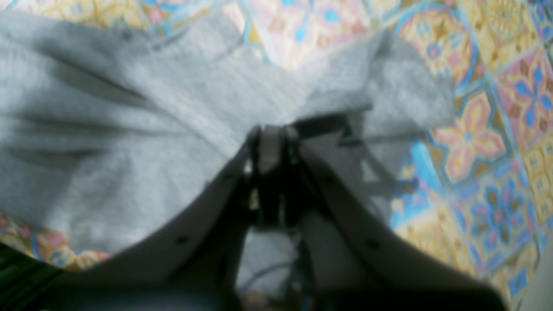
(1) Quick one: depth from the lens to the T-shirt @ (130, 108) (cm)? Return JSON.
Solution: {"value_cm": 18.0}
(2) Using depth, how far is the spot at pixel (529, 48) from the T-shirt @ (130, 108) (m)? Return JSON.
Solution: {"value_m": 0.377}
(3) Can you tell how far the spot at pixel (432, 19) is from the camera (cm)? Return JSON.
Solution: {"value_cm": 22.1}
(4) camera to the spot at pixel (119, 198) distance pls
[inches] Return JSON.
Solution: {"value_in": 7.3}
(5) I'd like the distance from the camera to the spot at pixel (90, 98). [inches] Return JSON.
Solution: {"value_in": 7.0}
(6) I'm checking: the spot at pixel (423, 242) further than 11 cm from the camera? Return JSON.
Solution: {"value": true}
